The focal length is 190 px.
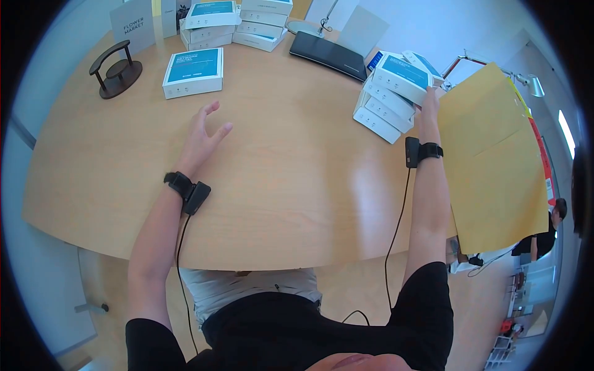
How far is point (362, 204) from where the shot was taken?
1.819 feet

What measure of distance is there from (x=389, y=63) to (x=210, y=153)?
55.2 cm

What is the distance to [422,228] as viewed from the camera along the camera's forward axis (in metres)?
0.321

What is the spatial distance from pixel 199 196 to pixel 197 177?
0.051 meters

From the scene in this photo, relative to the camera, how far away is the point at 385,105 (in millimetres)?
502

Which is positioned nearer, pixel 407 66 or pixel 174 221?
pixel 174 221

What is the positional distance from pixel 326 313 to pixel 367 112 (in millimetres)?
1113

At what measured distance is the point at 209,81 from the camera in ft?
1.392

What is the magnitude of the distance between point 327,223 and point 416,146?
282 millimetres

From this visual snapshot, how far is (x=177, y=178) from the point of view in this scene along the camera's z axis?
0.313 metres

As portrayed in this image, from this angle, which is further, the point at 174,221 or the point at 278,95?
the point at 278,95

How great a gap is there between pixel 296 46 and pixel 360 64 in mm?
298

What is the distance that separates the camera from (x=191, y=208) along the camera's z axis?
0.348 metres

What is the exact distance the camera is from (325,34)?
0.739 metres

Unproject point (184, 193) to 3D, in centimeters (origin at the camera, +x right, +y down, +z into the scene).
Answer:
(-21.9, 0.8, 33.8)

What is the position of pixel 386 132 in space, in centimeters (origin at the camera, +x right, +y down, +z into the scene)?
(31.3, -19.4, 58.0)

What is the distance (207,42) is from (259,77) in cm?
25.7

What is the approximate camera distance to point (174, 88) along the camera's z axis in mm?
395

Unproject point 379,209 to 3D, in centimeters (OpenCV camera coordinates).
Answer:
(27.6, 6.6, 57.8)

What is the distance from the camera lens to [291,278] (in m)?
0.595
